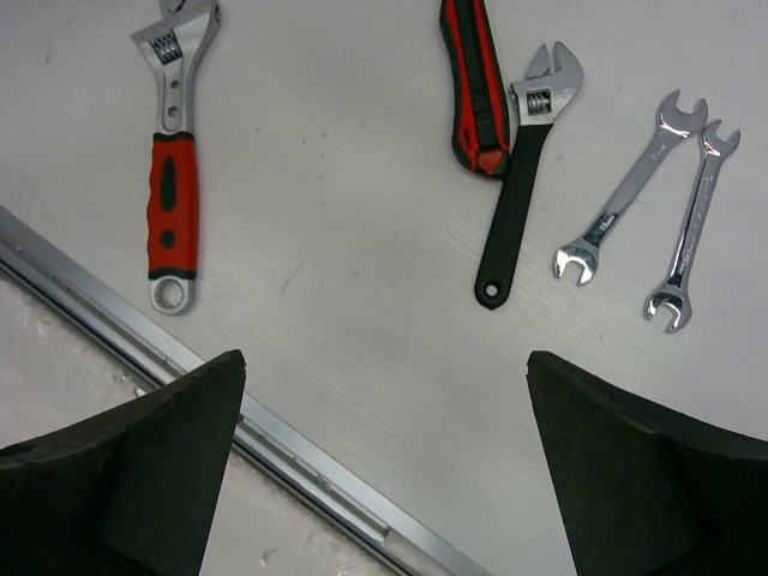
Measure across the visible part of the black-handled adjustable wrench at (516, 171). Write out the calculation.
True span ≈ 18.6 cm
Opposite edges: (475, 292), (561, 44)
Apparent span = √((561 − 475)² + (292 − 44)²) = 262 px
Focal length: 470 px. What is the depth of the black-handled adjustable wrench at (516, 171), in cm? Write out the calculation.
Distance = focal length × true span ÷ apparent span = 470 × 18.6 ÷ 262 = 33.4 cm
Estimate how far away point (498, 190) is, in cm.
33.3
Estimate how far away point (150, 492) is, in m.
0.092
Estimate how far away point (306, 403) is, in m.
0.336
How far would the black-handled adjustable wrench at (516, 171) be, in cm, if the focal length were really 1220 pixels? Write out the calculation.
Distance = focal length × true span ÷ apparent span = 1220 × 18.6 ÷ 262 = 86.6 cm
